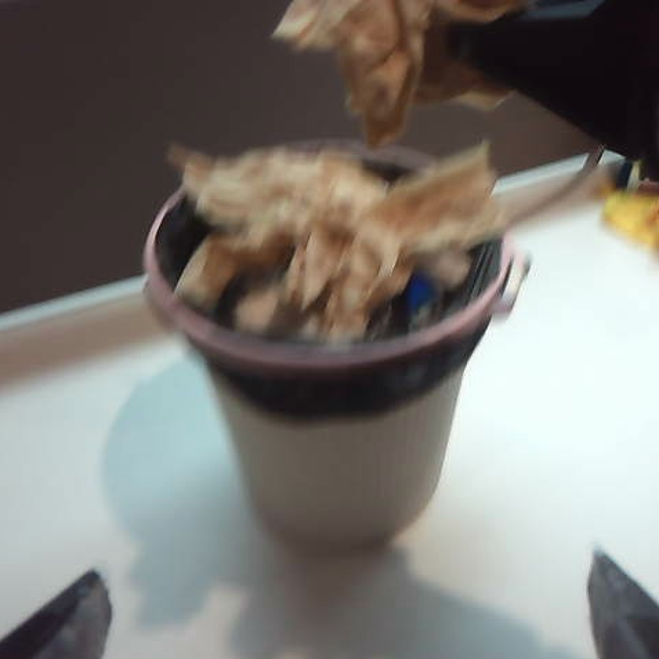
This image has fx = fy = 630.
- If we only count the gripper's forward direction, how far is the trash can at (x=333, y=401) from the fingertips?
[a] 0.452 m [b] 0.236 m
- [b] 0.236 m
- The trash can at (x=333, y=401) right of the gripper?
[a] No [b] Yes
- [a] No
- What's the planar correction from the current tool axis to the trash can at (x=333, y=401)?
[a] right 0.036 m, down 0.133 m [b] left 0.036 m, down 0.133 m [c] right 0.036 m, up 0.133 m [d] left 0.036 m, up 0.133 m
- [b] left 0.036 m, down 0.133 m
